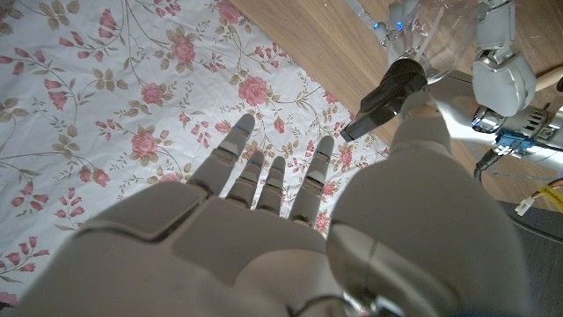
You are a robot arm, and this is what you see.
[INFO] the spot at (289, 174) compared to the spot at (158, 94), nearer: The spot at (158, 94)
[INFO] the spot at (230, 33) depth: 531 mm
[INFO] Distance (the spot at (289, 174), the spot at (77, 190)): 532 mm
[INFO] camera depth of the spot at (371, 67): 462 mm
[INFO] camera-to-spot at (57, 188) distance: 438 mm
[INFO] the spot at (151, 173) z-depth: 503 mm
